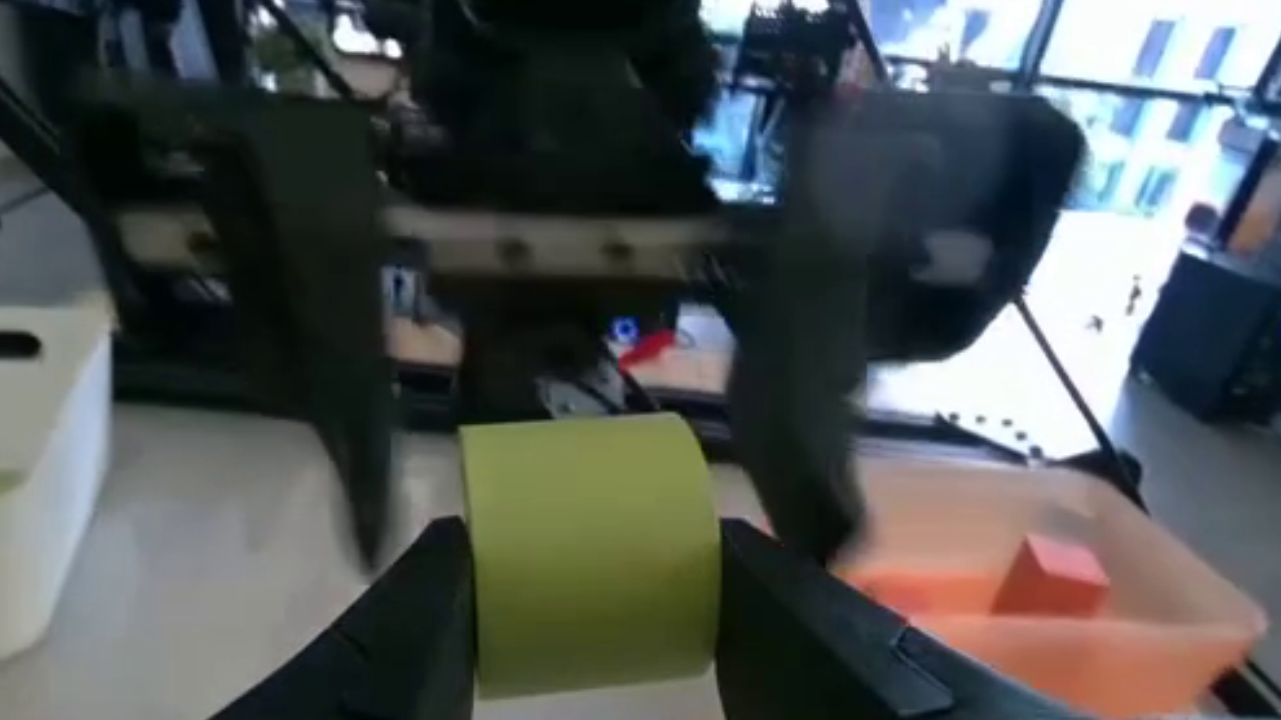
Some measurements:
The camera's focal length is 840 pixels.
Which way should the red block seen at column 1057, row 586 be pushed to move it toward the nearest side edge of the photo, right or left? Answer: right
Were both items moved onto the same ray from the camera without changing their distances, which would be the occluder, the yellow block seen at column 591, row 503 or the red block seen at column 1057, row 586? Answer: the yellow block
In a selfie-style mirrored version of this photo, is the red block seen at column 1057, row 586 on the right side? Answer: no
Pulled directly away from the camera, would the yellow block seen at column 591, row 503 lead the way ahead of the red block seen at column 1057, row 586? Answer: no
